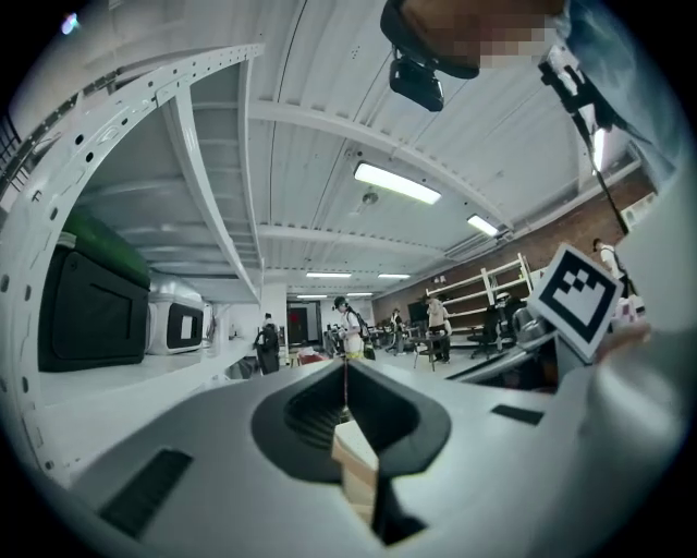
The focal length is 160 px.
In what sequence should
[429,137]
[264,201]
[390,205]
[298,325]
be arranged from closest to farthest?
1. [429,137]
2. [264,201]
3. [390,205]
4. [298,325]

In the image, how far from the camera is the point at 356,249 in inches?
147.55

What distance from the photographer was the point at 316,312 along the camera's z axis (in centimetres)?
543.9

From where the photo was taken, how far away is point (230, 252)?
21.95 inches

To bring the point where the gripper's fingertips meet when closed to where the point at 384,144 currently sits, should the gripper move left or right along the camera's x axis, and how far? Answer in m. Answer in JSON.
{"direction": "right", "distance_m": 0.386}

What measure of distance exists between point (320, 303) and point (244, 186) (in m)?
4.981

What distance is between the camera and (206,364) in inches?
12.14

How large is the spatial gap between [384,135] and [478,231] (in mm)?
3440

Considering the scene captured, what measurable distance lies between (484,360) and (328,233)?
12.860 feet

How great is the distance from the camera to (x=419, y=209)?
100.06 inches

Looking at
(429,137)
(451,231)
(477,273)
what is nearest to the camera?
(429,137)

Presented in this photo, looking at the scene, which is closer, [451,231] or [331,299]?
[451,231]

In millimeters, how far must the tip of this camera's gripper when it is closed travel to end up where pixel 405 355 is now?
4961

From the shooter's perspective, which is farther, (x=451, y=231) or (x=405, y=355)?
(x=405, y=355)

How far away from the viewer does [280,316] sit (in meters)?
4.762

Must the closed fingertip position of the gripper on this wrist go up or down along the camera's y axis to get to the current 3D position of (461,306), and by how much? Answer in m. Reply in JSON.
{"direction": "down", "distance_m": 0.716}

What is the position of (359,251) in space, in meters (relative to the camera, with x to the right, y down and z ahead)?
(0.397, -0.685, 3.862)

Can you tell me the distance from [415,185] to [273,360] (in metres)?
2.215

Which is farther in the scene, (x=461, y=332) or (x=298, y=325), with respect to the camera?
(x=298, y=325)

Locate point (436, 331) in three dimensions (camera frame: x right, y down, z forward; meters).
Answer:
(2.042, 1.144, 3.240)

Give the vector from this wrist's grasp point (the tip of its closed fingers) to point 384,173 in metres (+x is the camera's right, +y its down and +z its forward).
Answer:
(0.412, -1.122, 1.348)

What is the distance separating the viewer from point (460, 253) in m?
4.013

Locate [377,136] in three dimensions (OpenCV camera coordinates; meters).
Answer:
(0.317, -1.332, 1.223)

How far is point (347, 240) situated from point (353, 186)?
1.171 metres

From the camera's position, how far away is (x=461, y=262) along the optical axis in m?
4.256

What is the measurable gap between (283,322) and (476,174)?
556.4 centimetres

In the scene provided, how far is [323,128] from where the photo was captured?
1.087m
